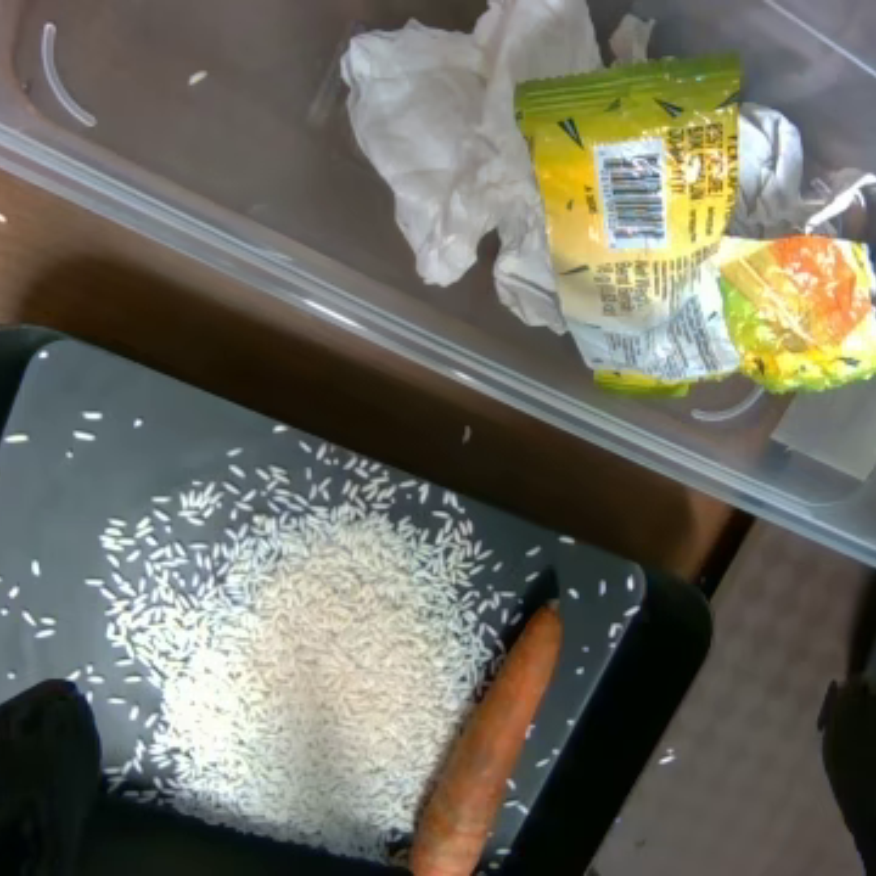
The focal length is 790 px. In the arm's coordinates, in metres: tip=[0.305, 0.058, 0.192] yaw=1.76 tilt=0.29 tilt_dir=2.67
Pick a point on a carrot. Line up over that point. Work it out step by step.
Carrot: pixel (473, 782)
Going straight down, the gripper lands at: (350, 407)
Offset right in the image ≈ 0.045 m
Offset up in the image ≈ -0.148 m
Image right, in the arm's axes = (cos(yaw), sin(yaw)) = (cos(1.76), sin(1.76)) = (-0.188, 0.982)
Image up, in the arm's axes = (-sin(yaw), cos(yaw)) = (-0.982, -0.188)
Move = offset right · image right + offset up · image up = 0.045 · (-0.188, 0.982) + (-0.148) · (-0.982, -0.188) = (0.137, 0.072) m
New position = tip + move = (0.305, 0.058) + (0.137, 0.072) = (0.442, 0.130) m
Distance to move = √(0.137² + 0.072²) = 0.155 m
Already lined up (within 0.02 m)? 0.155 ≥ 0.02, so no
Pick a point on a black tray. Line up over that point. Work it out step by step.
Black tray: pixel (27, 375)
Going straight down, the gripper lands at: (350, 407)
Offset right in the image ≈ -0.108 m
Offset up in the image ≈ 0.014 m
Image right, in the arm's axes = (cos(yaw), sin(yaw)) = (cos(1.76), sin(1.76)) = (-0.188, 0.982)
Image up, in the arm's axes = (-sin(yaw), cos(yaw)) = (-0.982, -0.188)
Move = offset right · image right + offset up · image up = -0.108 · (-0.188, 0.982) + 0.014 · (-0.982, -0.188) = (0.007, -0.109) m
New position = tip + move = (0.305, 0.058) + (0.007, -0.109) = (0.312, -0.051) m
Distance to move = √(0.007² + (-0.109)²) = 0.109 m
Already lined up (within 0.02 m)? 0.109 ≥ 0.02, so no
